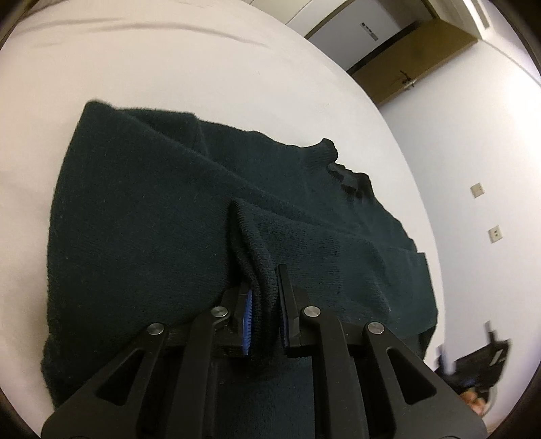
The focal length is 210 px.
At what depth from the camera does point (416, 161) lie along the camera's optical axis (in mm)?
1493

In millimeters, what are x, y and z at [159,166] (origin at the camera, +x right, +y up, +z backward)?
(-57, 29, -98)

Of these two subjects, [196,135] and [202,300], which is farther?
[196,135]

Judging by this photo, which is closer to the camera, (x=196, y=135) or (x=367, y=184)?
(x=196, y=135)

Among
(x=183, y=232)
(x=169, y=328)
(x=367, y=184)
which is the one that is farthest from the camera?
(x=367, y=184)

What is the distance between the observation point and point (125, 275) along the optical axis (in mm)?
74

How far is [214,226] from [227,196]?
2.1cm

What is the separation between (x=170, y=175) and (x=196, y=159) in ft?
0.062

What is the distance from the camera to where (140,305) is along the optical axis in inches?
2.87

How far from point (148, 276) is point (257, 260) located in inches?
2.11

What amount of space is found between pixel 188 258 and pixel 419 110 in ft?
8.055

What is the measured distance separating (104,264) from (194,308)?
0.151 ft

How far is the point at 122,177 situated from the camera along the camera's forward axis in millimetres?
85

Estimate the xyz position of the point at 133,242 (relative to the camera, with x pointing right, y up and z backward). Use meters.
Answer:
(-0.060, -0.010, -0.082)

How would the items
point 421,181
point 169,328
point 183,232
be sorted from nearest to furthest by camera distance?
point 169,328, point 183,232, point 421,181

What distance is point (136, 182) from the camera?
0.090 meters

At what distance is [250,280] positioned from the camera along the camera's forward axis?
10.0 centimetres

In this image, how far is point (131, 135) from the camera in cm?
9.1

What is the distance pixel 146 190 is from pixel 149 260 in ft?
0.114

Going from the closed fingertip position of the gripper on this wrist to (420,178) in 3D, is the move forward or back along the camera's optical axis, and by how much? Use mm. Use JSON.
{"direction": "forward", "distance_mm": 1303}

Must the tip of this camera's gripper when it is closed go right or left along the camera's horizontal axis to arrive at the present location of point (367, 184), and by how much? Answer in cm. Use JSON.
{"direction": "right", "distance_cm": 13.6}

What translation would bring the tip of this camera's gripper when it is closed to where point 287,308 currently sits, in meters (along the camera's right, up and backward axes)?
(0.009, -0.001, 0.050)

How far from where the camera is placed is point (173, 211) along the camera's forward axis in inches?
3.88

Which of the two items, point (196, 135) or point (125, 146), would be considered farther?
point (196, 135)

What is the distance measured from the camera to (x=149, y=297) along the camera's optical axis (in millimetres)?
77

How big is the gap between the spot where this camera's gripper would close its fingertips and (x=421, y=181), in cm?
189.7

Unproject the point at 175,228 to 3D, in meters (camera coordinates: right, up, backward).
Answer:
(-0.045, -0.004, -0.097)
